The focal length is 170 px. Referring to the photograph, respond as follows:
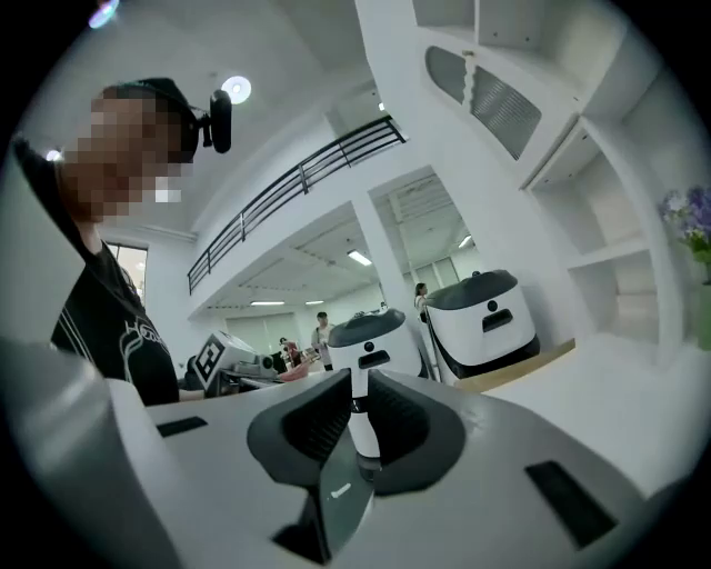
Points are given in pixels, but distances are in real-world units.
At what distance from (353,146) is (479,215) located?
2209 millimetres

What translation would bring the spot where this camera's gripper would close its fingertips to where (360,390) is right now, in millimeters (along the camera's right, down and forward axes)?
(25, 503, 725)

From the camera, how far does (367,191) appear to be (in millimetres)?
1778

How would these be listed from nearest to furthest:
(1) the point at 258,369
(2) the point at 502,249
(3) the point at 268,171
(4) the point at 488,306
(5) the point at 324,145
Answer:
(1) the point at 258,369 → (4) the point at 488,306 → (2) the point at 502,249 → (5) the point at 324,145 → (3) the point at 268,171

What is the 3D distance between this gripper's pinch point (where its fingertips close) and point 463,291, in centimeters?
84.0

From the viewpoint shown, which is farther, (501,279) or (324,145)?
(324,145)

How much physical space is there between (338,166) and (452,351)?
2.751 metres

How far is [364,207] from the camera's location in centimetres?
177.8

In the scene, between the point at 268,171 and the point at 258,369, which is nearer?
the point at 258,369

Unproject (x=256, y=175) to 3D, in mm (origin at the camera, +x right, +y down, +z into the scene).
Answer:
(-2133, -2417, 2776)

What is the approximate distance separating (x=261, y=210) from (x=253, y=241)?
2.386 feet

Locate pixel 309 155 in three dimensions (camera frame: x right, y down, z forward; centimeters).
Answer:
(-86.5, -243.4, 246.1)

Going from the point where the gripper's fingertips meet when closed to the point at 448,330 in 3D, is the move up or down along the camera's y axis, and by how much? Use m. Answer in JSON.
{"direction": "down", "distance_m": 0.164}

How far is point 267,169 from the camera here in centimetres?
271.8

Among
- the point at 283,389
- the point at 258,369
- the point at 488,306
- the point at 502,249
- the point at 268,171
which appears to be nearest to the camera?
the point at 283,389

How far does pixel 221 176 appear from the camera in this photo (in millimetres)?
2719

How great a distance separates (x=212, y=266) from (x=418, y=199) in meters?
4.299

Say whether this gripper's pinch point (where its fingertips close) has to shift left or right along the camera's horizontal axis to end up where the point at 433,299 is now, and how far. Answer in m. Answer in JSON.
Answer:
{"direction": "right", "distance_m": 0.458}

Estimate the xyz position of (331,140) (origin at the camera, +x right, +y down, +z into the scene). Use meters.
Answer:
(-0.460, -2.673, 2.373)

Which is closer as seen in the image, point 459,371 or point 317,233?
point 459,371

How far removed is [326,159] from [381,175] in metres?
1.228

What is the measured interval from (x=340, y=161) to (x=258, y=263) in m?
2.121

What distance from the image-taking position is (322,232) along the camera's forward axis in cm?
281.6

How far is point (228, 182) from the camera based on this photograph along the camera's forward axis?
291.7 cm

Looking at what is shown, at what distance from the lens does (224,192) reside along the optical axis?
295.5 cm

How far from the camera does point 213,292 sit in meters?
2.821

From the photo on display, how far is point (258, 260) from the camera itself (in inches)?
96.06
